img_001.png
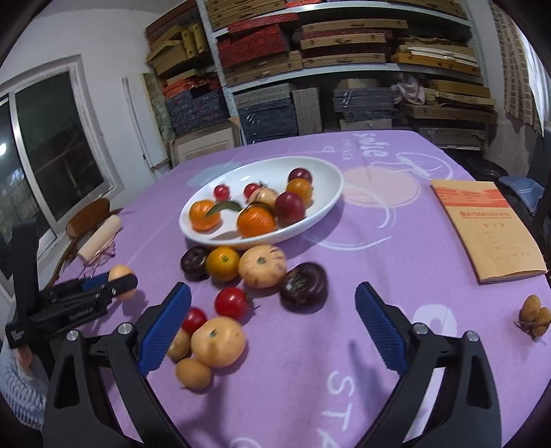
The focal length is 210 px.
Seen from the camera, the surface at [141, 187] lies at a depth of 1370 mm.
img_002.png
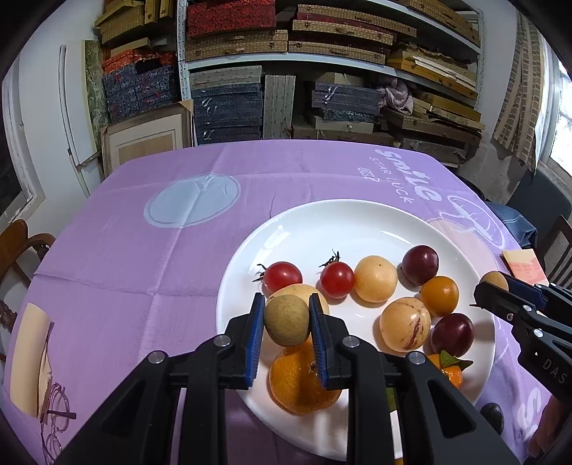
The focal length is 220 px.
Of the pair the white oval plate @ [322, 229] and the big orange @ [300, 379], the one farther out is the white oval plate.
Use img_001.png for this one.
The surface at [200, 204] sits 291 mm from the camera.
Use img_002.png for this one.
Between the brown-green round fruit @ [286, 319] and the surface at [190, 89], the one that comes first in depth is the brown-green round fruit @ [286, 319].
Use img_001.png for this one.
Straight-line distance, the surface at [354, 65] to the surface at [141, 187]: 1698 mm.
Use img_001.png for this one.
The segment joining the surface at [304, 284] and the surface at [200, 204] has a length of 193 mm.
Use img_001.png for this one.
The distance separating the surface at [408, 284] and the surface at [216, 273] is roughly 192 mm.
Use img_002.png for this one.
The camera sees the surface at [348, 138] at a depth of 1127 mm.
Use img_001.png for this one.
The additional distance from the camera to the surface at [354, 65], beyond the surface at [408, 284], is 772 mm.
